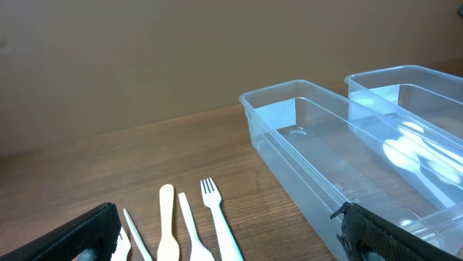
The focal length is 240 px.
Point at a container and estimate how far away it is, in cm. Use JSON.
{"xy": [338, 159], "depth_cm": 37.8}
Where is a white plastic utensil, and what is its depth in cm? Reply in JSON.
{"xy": [198, 250], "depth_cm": 27.7}
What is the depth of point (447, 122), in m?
0.368
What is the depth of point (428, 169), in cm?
26.7
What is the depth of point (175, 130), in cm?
56.2
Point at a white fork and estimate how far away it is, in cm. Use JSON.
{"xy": [230, 249], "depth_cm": 27.3}
